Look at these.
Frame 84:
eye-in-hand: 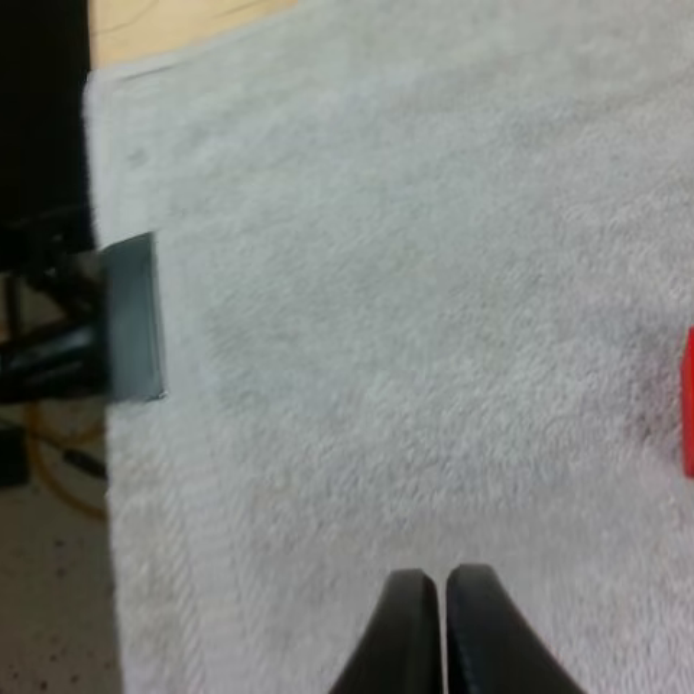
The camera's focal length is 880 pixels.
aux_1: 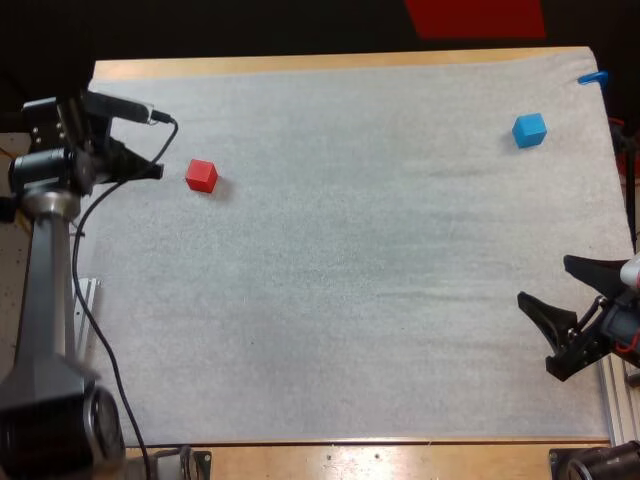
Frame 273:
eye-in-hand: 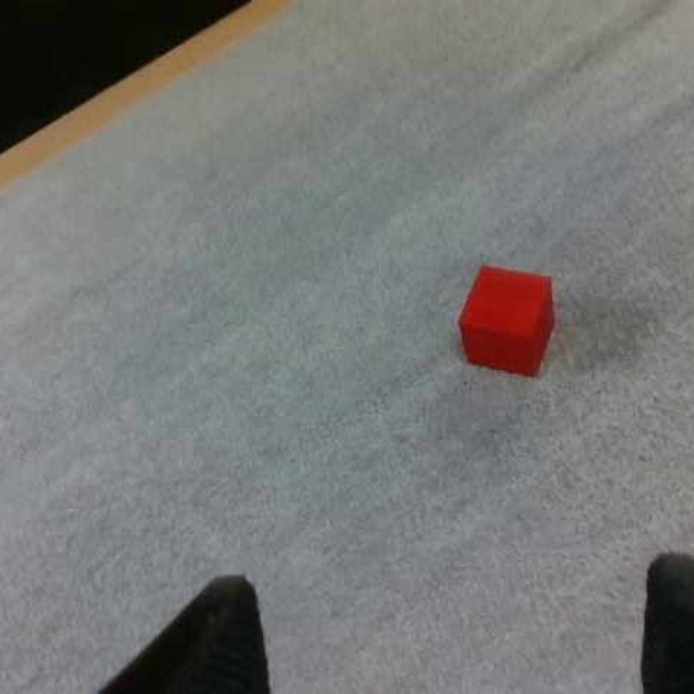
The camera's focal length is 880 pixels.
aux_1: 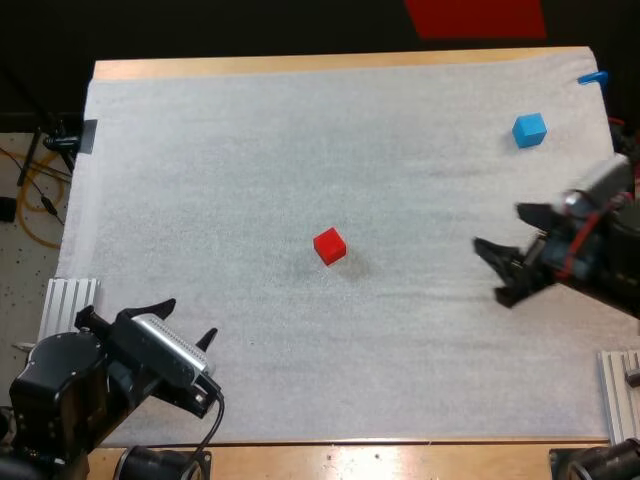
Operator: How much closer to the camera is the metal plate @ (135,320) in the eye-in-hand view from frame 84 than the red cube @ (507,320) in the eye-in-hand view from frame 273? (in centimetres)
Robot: 10.0 centimetres
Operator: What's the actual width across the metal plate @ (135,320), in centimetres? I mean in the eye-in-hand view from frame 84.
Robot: 2.1 centimetres
